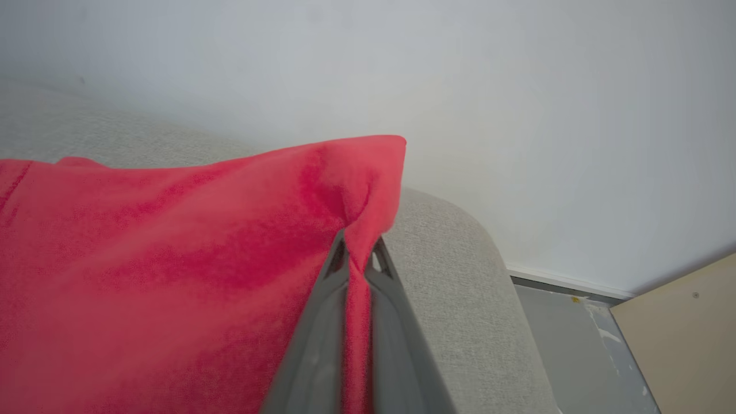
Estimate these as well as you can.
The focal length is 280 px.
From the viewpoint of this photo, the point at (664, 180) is 0.443 meters away.
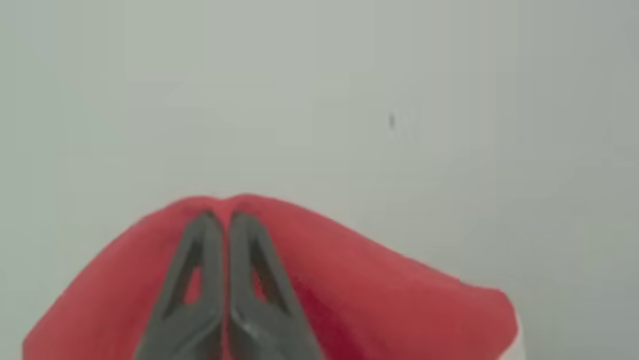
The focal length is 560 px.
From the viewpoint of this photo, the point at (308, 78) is 0.416 meters away.
